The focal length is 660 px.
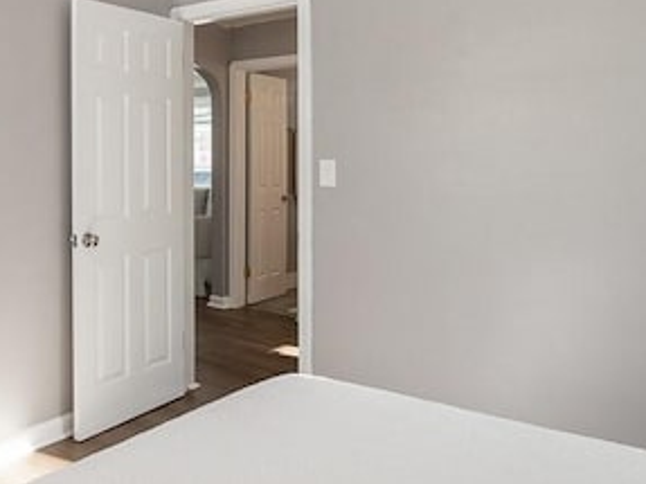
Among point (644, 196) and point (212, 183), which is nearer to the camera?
point (644, 196)

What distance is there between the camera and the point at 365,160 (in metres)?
2.98

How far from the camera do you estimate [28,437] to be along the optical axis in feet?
9.02

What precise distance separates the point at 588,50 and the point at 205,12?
5.77 feet

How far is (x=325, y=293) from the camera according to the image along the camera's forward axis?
313 centimetres

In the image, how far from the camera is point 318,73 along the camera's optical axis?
9.96ft

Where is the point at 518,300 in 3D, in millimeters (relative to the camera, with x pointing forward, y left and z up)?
(2757, -700, -202)

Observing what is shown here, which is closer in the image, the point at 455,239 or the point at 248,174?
the point at 455,239

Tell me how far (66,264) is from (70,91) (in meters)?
0.80

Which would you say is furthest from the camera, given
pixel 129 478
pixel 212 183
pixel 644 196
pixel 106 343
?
pixel 212 183

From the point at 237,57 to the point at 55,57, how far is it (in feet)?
9.36

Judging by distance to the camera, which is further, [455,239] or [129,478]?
[455,239]

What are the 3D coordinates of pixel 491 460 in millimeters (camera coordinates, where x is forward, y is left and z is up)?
(1468, -310, -420)

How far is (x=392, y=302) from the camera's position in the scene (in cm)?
299

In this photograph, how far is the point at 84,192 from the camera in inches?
110

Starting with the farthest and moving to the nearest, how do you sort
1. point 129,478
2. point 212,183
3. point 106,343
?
point 212,183 > point 106,343 > point 129,478

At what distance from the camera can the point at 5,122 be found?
2512mm

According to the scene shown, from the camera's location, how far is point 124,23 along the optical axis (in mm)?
2929

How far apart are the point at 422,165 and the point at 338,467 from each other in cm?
174

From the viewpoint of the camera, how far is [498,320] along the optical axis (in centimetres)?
280

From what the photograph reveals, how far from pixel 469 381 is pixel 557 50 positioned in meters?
1.31

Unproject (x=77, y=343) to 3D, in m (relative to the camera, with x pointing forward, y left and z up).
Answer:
(2.85, 1.10, -0.46)

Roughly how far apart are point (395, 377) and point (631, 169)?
1.21 meters
